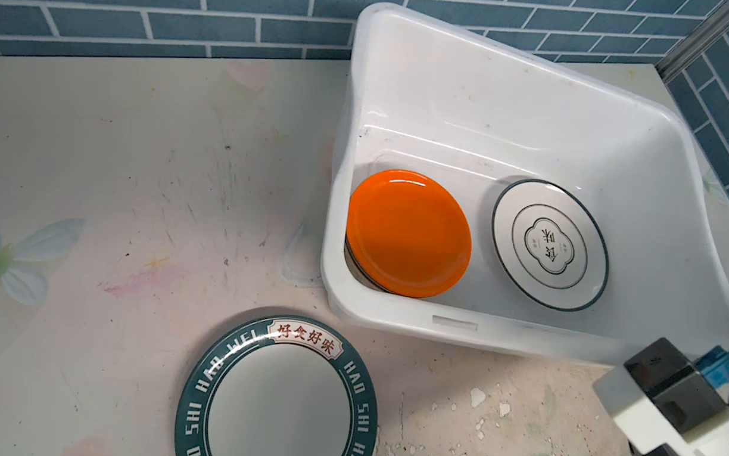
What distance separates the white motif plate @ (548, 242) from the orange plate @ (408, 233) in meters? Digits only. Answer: 0.222
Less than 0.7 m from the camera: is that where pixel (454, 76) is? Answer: yes
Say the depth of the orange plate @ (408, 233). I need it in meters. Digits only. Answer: 0.461
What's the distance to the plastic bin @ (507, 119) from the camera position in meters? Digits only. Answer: 0.526
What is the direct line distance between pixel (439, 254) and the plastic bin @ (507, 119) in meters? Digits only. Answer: 0.201
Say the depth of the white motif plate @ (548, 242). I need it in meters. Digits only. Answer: 0.545
